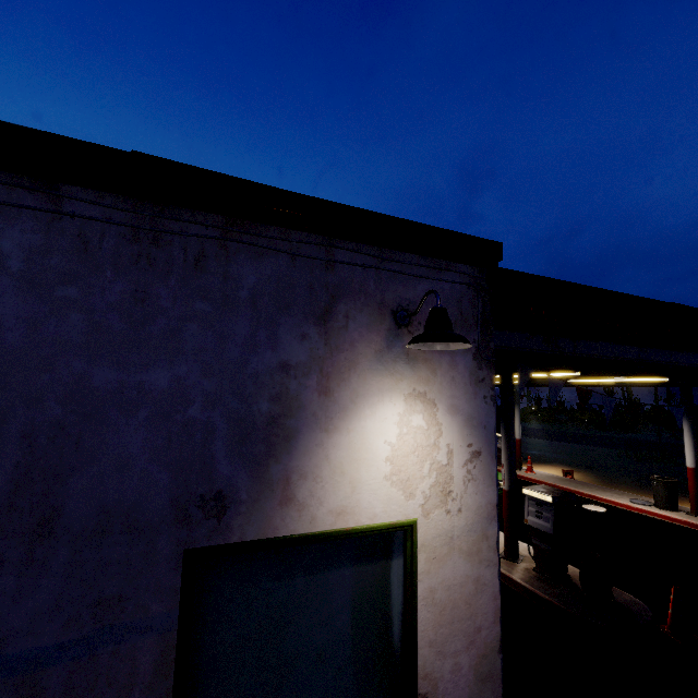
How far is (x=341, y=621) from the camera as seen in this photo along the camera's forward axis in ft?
8.55

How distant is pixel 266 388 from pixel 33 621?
1759mm

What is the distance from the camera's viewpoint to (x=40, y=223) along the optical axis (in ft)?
6.89

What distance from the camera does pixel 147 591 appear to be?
212 cm

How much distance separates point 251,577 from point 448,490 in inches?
66.6

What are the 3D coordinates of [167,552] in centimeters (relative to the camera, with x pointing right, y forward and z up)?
(-113, 218, -127)

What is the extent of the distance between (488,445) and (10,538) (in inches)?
134

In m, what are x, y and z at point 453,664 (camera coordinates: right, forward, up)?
(0.86, 2.87, -2.59)

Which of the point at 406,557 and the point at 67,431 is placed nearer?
the point at 67,431

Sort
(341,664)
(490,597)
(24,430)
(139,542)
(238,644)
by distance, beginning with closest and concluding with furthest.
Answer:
(24,430)
(139,542)
(238,644)
(341,664)
(490,597)

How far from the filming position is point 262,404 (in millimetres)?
2492

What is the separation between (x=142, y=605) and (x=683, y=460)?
2560cm

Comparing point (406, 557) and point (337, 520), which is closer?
point (337, 520)

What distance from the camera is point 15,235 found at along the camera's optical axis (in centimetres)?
205

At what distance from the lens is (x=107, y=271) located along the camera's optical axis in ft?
7.25

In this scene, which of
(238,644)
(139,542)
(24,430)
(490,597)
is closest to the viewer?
(24,430)

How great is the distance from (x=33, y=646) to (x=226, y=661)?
1083mm

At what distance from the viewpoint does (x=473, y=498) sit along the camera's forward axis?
10.2 ft

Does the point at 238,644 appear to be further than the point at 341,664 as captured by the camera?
No

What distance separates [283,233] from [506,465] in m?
6.98

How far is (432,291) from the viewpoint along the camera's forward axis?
2613 millimetres

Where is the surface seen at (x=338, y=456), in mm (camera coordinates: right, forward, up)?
(-79, 2670, -822)

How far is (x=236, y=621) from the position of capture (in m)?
2.34
